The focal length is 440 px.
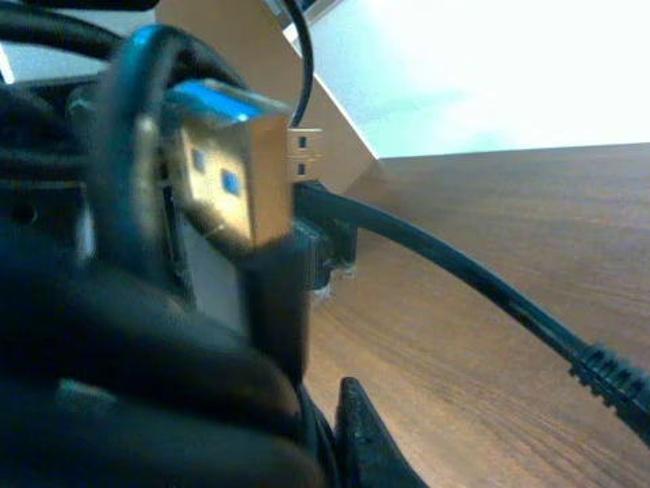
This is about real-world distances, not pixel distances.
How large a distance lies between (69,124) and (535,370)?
0.457m

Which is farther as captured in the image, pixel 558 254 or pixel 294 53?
pixel 294 53

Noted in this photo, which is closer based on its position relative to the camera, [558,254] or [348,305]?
[558,254]

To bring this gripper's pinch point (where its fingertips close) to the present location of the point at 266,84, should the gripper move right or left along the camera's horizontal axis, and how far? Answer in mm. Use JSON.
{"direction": "left", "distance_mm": 133}

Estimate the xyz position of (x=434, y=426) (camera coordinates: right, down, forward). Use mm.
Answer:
(115, 193, 469)

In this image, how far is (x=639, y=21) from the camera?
0.475 m

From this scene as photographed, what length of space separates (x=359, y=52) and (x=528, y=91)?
1.181 feet

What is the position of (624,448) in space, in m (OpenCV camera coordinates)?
(0.233, 0.158, 0.347)

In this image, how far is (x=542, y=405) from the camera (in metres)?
0.412

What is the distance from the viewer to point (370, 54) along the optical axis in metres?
0.854

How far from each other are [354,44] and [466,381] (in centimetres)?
67.3

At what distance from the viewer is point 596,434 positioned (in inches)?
14.40

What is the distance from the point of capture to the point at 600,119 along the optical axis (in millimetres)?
599

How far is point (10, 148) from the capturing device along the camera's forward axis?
10.5cm

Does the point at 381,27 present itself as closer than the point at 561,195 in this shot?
No

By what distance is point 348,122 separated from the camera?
3.679 ft

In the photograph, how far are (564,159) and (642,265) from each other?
25.1cm

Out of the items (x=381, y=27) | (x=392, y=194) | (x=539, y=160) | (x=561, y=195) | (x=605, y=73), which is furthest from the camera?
(x=392, y=194)

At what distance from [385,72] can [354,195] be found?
0.315 meters

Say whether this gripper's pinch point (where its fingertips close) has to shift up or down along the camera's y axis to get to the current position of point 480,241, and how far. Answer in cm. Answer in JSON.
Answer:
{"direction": "up", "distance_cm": 3.7}

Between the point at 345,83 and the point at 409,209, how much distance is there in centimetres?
35.4

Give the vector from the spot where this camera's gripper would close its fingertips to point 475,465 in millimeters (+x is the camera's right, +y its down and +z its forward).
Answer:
(143, 170, 314)

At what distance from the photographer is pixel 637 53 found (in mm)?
502

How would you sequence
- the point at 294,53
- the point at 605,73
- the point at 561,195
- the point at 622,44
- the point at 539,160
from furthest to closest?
the point at 294,53
the point at 539,160
the point at 561,195
the point at 605,73
the point at 622,44

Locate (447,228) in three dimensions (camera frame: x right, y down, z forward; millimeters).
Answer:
(199, -25, 723)

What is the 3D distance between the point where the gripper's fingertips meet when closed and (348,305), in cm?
65.1

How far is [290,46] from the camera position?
3.348 ft
